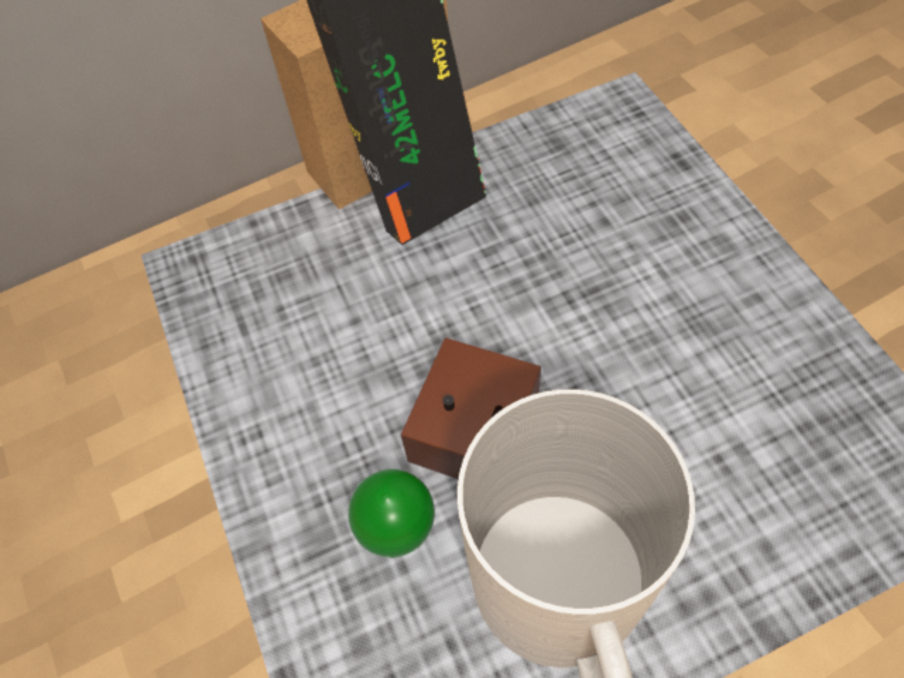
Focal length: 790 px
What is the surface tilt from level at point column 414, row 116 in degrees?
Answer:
74 degrees
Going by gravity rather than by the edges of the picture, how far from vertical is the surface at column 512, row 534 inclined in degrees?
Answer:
90 degrees
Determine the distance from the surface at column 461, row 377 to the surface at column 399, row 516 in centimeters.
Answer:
8 centimetres
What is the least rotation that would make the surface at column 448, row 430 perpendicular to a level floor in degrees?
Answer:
90 degrees
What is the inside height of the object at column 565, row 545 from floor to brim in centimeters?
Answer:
11 centimetres
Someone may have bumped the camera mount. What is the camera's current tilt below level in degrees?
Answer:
58 degrees
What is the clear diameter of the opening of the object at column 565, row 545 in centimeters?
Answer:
8 centimetres
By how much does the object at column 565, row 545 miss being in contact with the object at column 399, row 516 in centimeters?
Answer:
2 centimetres
